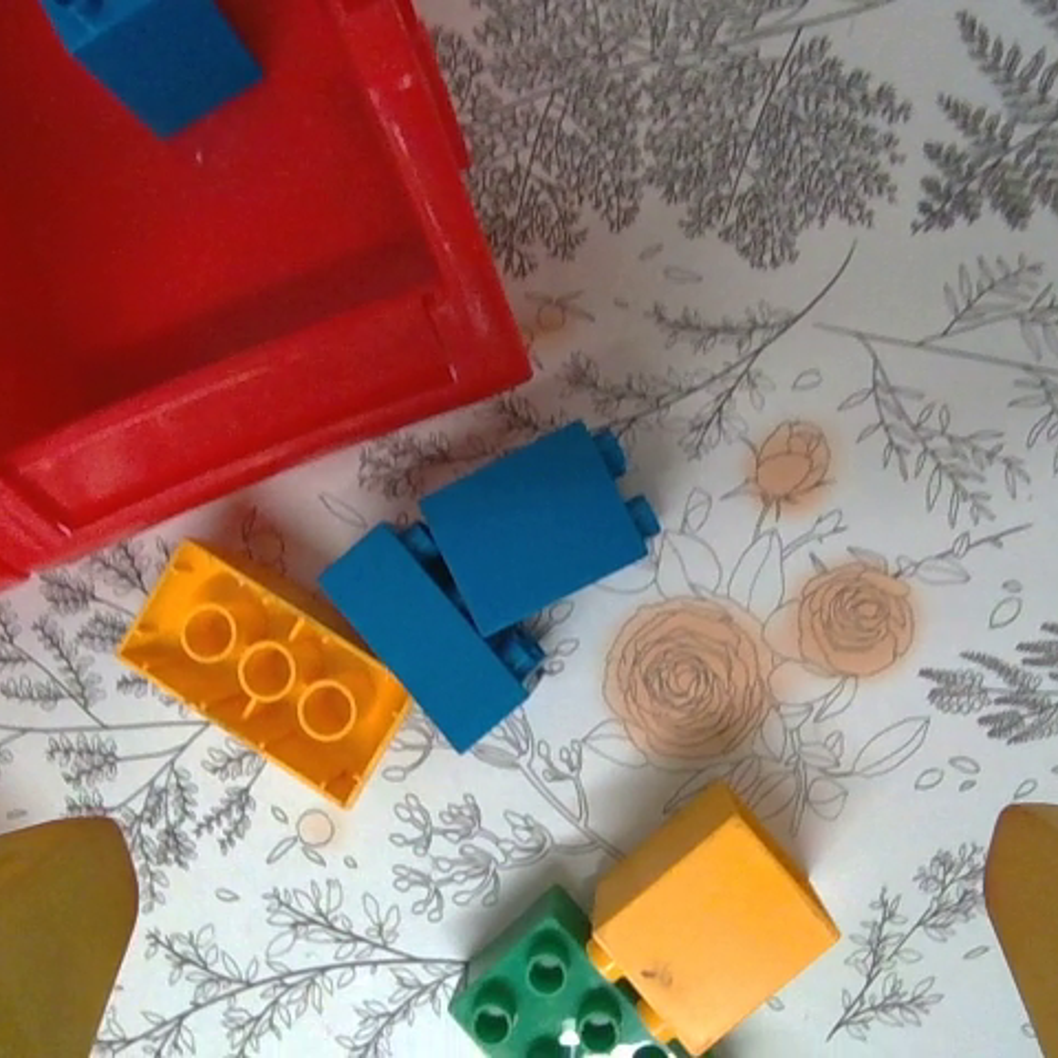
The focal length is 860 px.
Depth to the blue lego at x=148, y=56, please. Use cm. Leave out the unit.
19.1
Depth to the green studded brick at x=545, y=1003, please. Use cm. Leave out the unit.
18.3
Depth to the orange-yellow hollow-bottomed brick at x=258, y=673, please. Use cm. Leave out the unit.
19.3
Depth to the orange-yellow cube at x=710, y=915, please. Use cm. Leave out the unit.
16.9
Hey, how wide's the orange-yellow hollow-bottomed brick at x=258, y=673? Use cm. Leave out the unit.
3.4
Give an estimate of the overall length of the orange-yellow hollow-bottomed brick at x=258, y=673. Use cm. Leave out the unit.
6.3
